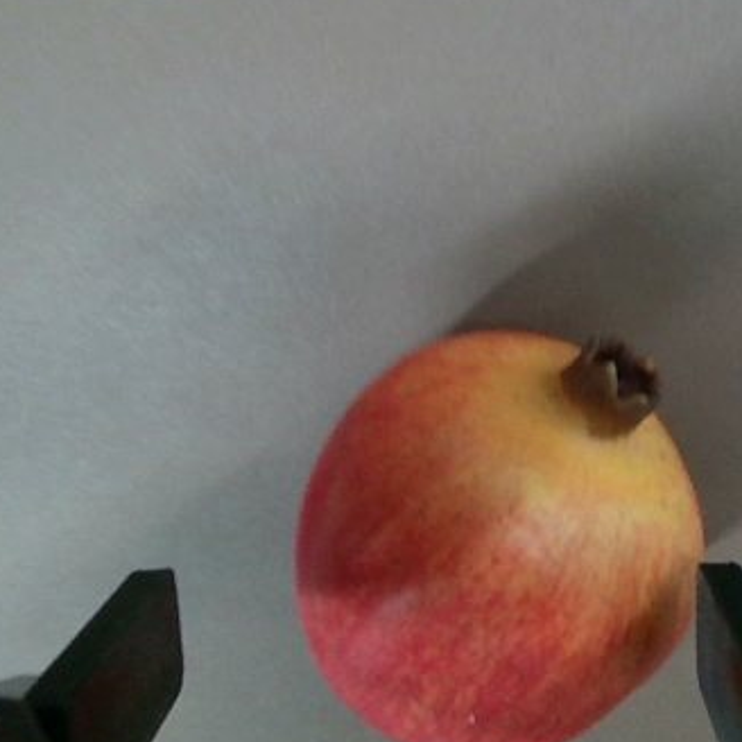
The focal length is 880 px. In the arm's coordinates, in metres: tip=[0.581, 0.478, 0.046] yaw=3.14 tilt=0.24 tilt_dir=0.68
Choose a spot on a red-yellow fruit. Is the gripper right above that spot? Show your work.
Red-yellow fruit: pixel (496, 555)
Where the gripper would land: (438, 580)
Gap right in the image ≈ 0.015 m
Gap up in the image ≈ 0.018 m
Image right, in the arm's axes = (cos(yaw), sin(yaw)) = (cos(3.14), sin(3.14)) = (-1.000, 0.002)
Image up, in the arm's axes = (-sin(yaw), cos(yaw)) = (-0.002, -1.000)
Move = gap right × image right + gap up × image up = 0.015 × (-1.000, 0.002) + 0.018 × (-0.002, -1.000) = (-0.015, -0.018) m
Target = tip + move = (0.581, 0.478) + (-0.015, -0.018) = (0.566, 0.460) m
Length of the move = √((-0.015)² + (-0.018)²) = 0.023 m
Lined up (within 0.02 m)? 0.023 ≥ 0.02, so no
